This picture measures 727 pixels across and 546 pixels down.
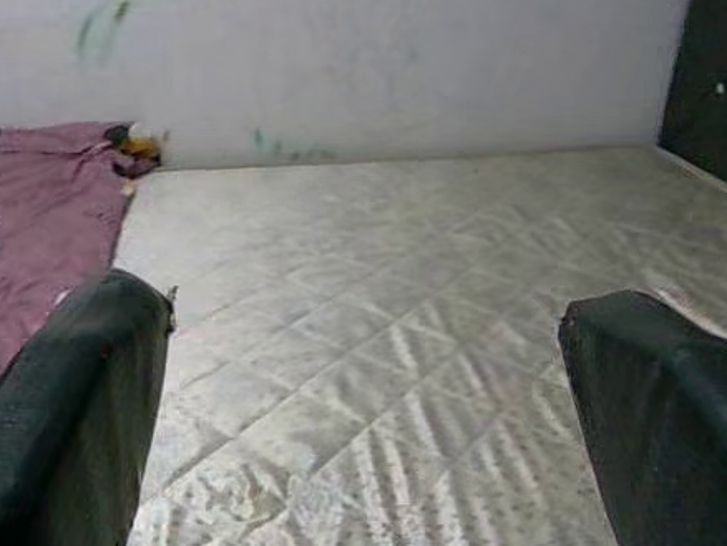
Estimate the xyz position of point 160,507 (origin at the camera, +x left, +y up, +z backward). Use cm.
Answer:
(18.1, -20.8, -58.9)

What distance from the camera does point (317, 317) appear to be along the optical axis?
870mm

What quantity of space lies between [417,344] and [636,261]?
0.405m

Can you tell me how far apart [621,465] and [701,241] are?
111.1 centimetres

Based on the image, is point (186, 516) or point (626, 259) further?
point (626, 259)

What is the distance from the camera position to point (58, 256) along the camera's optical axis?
95.3 cm

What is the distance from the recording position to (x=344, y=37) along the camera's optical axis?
4.246 ft

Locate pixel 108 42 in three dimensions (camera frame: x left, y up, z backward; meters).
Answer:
(0.472, 0.426, -1.225)

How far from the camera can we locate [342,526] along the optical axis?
0.579 metres

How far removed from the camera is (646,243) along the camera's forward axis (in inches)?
42.69

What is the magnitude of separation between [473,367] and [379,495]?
22.8 centimetres

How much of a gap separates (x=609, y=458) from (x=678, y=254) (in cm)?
105.4

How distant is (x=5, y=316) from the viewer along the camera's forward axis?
0.818 meters

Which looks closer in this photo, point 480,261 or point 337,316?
point 337,316

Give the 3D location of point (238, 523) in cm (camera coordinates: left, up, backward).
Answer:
(10.9, -21.7, -57.8)

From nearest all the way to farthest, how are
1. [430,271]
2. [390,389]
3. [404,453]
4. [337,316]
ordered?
[404,453]
[390,389]
[337,316]
[430,271]

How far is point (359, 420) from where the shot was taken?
0.699 metres

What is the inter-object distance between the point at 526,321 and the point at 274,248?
0.392 m

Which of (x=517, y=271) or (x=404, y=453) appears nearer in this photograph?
(x=404, y=453)

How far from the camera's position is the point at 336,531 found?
57.4 cm

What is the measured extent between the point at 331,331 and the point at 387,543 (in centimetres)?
32.3

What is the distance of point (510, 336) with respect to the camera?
2.777 ft

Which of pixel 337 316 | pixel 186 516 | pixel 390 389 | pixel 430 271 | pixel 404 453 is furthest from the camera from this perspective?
pixel 430 271
